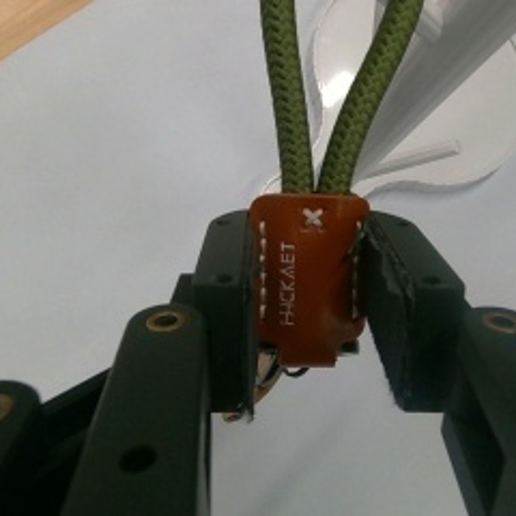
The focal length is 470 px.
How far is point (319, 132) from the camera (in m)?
0.308
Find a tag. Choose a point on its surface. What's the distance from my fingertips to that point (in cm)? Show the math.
Where the fingertips would meet: at (300, 238), depth: about 10.8 cm
Tag: at (306, 226), depth: about 9.1 cm
Forward = object depth - fingertip depth = 9.1 - 10.8 = -1.7 cm
Right of the fingertips: about 0.0 cm
Down from the fingertips: about -0.1 cm
Total distance = sqrt(forward^2 + right^2 + down^2) = sqrt((-1.7)^2 + 0.0^2 + (-0.1)^2) = 1.7 cm
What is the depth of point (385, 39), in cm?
9.2
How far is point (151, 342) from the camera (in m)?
0.069
